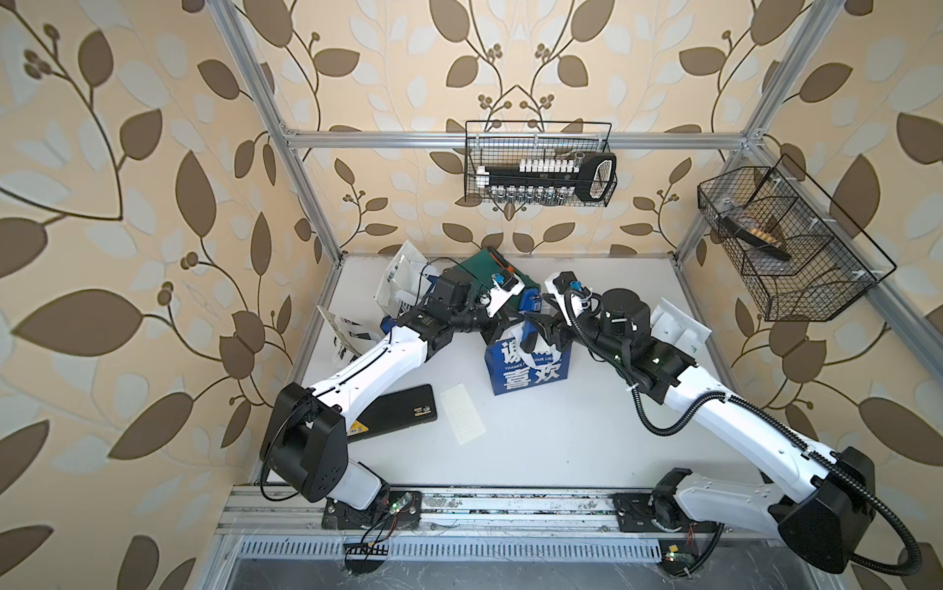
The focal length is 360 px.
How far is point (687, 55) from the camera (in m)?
0.801
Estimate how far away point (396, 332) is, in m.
0.578
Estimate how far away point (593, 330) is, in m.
0.617
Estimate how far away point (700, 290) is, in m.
1.182
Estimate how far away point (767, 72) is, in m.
0.824
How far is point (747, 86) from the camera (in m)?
0.845
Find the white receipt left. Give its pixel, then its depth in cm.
(467, 423), 88.1 cm
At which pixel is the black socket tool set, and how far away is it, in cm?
(589, 178), 82.8 cm
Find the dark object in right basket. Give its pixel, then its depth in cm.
(744, 236), 75.2 cm
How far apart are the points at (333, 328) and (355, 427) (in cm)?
25.9
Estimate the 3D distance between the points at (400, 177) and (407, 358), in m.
0.666
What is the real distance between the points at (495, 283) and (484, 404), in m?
0.374
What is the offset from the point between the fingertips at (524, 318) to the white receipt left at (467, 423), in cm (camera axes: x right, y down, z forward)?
-12.9, 26.3, 10.2
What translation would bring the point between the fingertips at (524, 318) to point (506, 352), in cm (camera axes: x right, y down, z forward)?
-3.6, 8.2, 5.4
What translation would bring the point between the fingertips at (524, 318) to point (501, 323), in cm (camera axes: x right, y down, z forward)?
-5.4, 0.4, -9.1
